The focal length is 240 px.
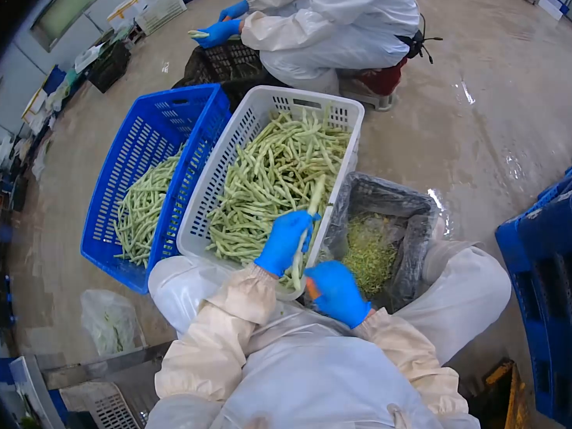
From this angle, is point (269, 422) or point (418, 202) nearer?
point (269, 422)

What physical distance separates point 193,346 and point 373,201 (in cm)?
63.6

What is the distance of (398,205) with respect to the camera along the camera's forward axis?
0.66 metres

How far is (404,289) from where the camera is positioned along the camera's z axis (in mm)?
549

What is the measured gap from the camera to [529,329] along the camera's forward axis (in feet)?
1.49

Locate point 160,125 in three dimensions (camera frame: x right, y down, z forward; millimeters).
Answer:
(-557, -387, 886)

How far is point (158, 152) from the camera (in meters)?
0.93

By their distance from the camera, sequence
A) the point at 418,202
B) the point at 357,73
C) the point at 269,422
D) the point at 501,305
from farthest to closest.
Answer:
the point at 357,73 > the point at 418,202 > the point at 501,305 > the point at 269,422

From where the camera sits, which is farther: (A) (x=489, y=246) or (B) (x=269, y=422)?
(A) (x=489, y=246)

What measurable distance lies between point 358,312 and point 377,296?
405 millimetres

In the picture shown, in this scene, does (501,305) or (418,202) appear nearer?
(501,305)

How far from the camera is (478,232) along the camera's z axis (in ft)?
2.19

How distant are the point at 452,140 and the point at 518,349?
0.91 metres

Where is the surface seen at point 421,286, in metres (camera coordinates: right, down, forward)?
(0.347, 0.186, 0.525)

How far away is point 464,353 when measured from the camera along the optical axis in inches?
23.13

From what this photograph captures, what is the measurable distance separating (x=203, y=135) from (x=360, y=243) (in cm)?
60.9

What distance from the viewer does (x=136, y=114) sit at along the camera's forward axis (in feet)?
2.46

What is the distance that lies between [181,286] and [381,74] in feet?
2.95

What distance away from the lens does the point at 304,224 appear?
16.70 inches

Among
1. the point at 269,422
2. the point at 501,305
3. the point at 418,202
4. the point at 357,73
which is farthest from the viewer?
the point at 357,73

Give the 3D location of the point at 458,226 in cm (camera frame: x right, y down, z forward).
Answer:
(62.1, 3.5, 70.4)

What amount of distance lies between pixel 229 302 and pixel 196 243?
0.39 metres

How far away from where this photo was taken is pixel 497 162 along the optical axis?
66.1 centimetres
